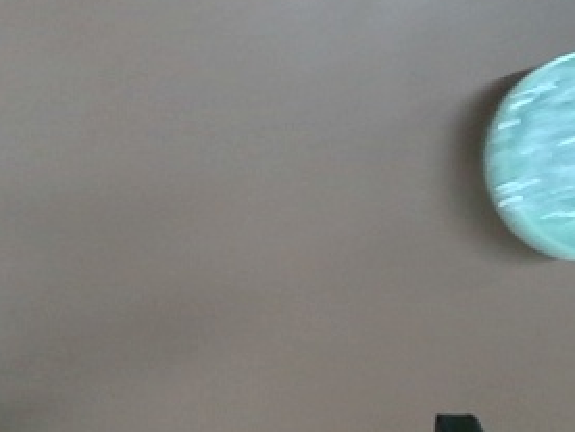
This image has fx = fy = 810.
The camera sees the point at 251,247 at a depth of 56 cm.
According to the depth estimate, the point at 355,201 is 57 cm from the camera.
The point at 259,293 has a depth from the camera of 57 cm.
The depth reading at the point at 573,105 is 54 cm.
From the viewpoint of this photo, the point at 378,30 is 55 cm away.
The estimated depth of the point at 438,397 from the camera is 60 cm.
